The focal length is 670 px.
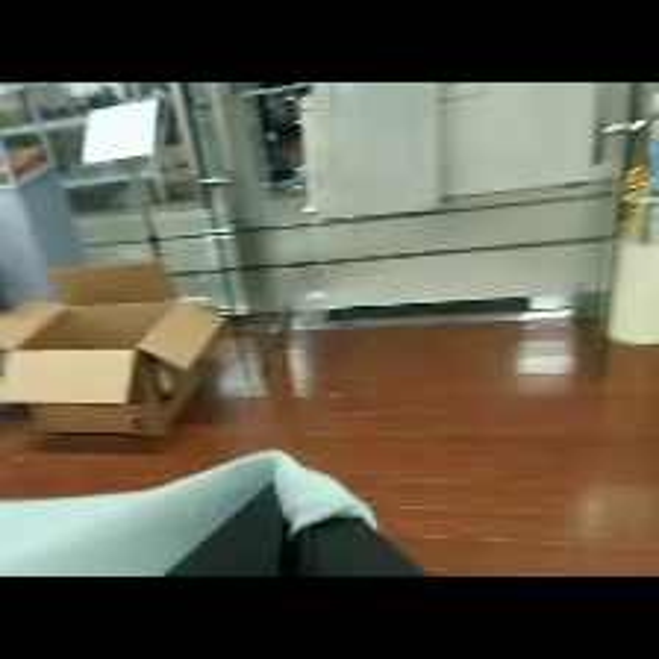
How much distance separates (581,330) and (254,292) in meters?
1.089

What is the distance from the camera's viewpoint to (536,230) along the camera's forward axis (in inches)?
85.94

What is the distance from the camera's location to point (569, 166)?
207.0 cm

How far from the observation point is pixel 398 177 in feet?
7.224

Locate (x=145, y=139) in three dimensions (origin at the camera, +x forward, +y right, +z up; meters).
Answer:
(2.151, -0.448, 0.722)

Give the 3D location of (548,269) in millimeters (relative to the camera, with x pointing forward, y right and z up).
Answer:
(2226, 866, 320)

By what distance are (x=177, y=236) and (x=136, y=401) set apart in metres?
0.736

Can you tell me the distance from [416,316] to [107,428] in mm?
967

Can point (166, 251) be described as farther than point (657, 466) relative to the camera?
Yes

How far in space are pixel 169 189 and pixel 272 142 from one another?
372mm

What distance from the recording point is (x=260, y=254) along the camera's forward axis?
234.3 centimetres

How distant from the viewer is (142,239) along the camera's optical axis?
2.334 metres

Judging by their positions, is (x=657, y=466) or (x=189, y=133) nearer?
(x=657, y=466)

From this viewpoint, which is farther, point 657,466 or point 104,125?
point 104,125

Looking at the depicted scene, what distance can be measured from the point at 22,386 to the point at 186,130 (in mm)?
934

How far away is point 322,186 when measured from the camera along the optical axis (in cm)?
225.8

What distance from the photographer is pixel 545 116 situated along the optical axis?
6.629 ft

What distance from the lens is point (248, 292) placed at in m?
2.403

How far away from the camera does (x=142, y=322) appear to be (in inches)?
83.07

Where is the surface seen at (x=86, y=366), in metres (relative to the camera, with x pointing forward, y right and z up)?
(1.810, -0.535, 0.000)

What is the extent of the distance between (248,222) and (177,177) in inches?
10.67
